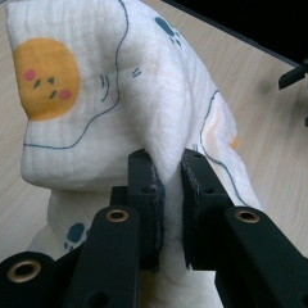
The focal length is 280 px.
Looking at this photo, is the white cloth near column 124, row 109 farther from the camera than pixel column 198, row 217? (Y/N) Y
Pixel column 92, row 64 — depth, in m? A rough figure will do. 0.10 m
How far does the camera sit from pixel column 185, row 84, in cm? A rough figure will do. 10 cm
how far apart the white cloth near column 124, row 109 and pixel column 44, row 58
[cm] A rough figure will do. 4 cm
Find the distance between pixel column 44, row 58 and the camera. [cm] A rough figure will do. 10 cm
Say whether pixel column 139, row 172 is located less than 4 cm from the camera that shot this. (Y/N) N
